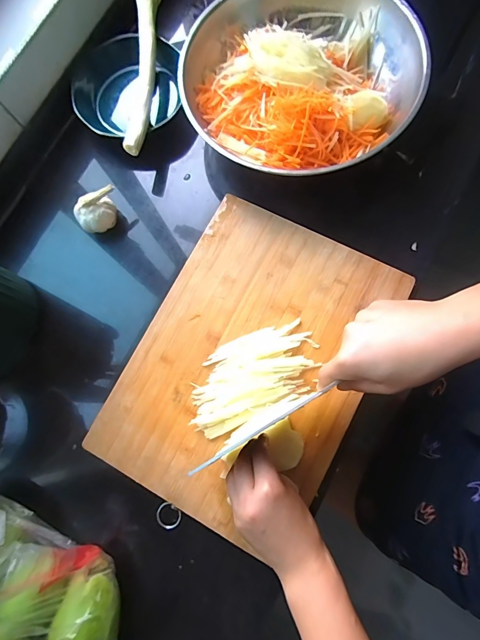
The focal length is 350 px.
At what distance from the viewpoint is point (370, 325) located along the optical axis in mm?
287

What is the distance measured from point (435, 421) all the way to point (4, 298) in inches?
23.76

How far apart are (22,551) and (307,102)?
58.0cm

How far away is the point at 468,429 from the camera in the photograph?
462 millimetres

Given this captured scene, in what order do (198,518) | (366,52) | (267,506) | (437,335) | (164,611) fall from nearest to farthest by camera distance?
(437,335) → (267,506) → (198,518) → (366,52) → (164,611)

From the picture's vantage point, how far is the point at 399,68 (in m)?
0.48

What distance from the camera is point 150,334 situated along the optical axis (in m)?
0.46

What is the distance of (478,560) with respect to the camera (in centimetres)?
37.1

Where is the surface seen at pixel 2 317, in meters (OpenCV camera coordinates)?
(-0.282, -0.001, 0.443)

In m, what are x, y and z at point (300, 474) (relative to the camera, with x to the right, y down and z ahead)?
(0.068, 0.173, 0.382)

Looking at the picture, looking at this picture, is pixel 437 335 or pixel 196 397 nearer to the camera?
pixel 437 335

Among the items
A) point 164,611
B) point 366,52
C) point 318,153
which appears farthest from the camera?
point 164,611

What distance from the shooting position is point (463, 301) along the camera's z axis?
261 millimetres

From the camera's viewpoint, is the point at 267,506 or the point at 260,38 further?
the point at 260,38

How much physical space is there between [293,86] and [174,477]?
50.9cm

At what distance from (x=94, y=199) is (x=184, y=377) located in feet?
0.88

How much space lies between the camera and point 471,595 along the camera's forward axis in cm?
37.6

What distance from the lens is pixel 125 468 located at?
1.375 ft

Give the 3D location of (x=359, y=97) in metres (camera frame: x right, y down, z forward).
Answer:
(0.158, -0.288, 0.473)

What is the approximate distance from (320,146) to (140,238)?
28.8cm

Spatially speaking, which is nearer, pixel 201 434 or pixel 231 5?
pixel 201 434

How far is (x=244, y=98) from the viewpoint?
1.616 feet
